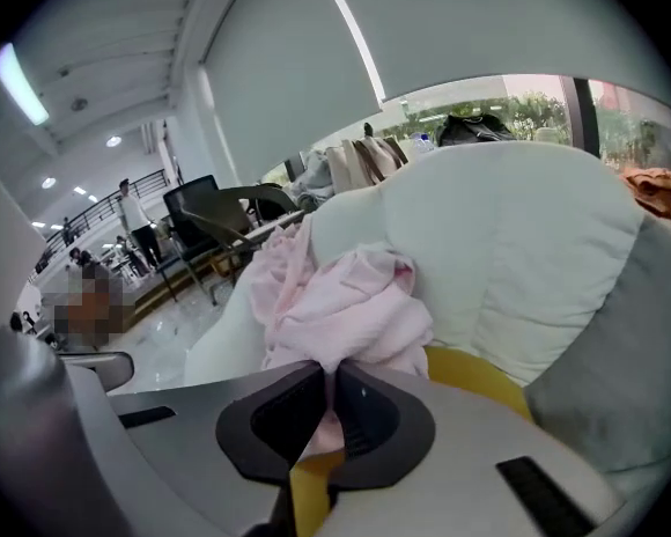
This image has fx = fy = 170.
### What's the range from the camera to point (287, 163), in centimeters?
~118.8 cm

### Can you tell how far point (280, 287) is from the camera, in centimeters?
~30.1 cm

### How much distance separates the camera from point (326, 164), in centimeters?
~69.7 cm

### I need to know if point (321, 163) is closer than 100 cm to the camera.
Yes

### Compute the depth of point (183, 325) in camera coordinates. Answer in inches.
~40.1 in

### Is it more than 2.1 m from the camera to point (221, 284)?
No

